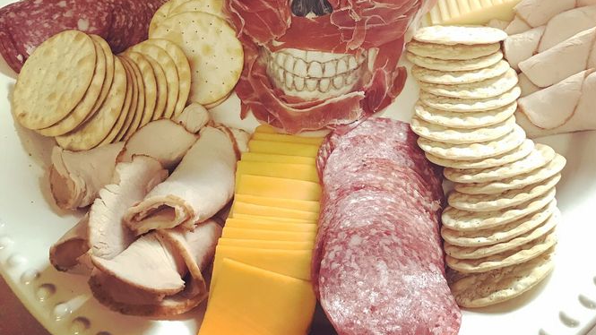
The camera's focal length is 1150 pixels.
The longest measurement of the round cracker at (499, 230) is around 58 mm.
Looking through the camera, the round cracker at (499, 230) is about 589 mm away.
